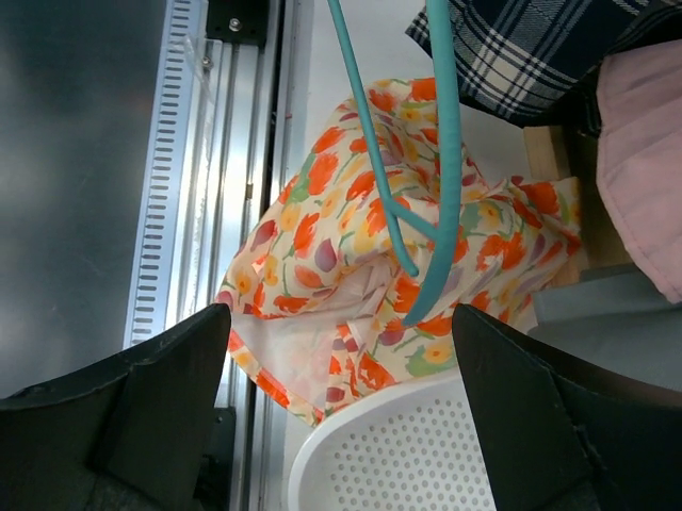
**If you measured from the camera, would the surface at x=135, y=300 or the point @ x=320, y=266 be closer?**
the point @ x=320, y=266

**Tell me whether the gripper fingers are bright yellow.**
no, they are black

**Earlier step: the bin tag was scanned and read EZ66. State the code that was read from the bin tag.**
EZ66

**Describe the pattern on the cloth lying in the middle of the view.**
orange and yellow floral print

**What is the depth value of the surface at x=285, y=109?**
0.481 m

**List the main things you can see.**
A floral cloth, a dark checked cloth, a pink cloth, a teal hanger-like object, a white perforated basket, a metal rail and two black gripper fingers.

